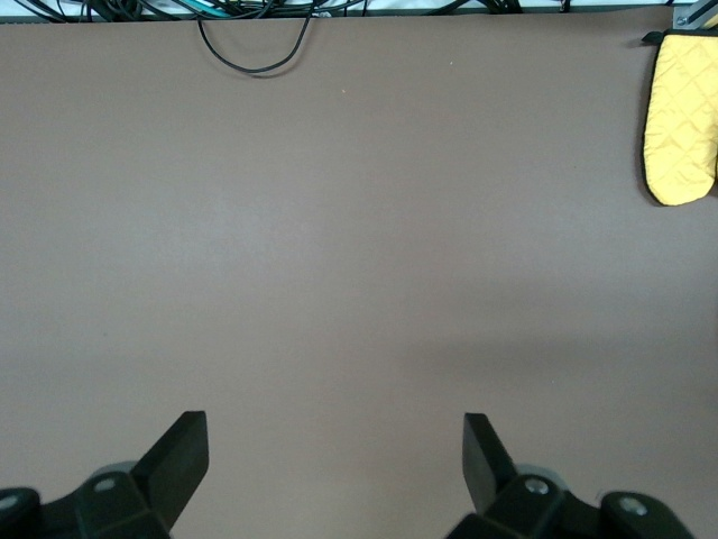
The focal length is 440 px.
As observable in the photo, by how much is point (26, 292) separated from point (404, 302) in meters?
0.546

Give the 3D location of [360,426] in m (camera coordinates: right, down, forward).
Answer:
(-0.003, 0.217, 0.622)

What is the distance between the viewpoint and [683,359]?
61.2 centimetres

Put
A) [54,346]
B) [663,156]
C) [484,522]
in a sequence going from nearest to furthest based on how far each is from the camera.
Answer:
1. [484,522]
2. [663,156]
3. [54,346]

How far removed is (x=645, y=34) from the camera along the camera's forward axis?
23.54 inches

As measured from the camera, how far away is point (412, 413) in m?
0.620

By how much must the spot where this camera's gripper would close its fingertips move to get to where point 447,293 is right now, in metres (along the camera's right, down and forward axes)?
(0.129, -0.035, 0.449)

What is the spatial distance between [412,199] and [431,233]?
0.054 m

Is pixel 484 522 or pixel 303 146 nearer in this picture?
pixel 484 522

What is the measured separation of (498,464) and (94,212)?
2.200 ft

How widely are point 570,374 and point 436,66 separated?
47.3 cm

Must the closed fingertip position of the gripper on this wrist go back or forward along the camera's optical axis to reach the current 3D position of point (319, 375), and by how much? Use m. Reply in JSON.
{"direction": "forward", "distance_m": 0.456}

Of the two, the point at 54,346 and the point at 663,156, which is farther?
the point at 54,346

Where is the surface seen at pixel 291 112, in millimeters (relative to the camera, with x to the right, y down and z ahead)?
(-100, -227, 610)

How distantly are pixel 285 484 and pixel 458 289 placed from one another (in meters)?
0.376

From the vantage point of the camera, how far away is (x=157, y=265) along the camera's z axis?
62.0 cm

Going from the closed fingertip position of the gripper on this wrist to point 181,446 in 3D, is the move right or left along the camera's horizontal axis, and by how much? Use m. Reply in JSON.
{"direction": "left", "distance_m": 0.044}

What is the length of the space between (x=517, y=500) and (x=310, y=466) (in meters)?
0.583

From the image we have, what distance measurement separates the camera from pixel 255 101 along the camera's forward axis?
0.611 metres

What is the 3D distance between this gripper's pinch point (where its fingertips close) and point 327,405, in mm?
476

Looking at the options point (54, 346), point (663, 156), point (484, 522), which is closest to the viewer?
point (484, 522)

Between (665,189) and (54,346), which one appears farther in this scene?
(54,346)

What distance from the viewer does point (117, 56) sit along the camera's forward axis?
2.008 feet

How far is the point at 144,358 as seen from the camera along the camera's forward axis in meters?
0.625

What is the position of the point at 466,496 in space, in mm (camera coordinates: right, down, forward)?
(149, 321, 623)

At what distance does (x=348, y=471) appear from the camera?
62.5 cm

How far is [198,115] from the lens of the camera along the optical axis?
0.613 meters
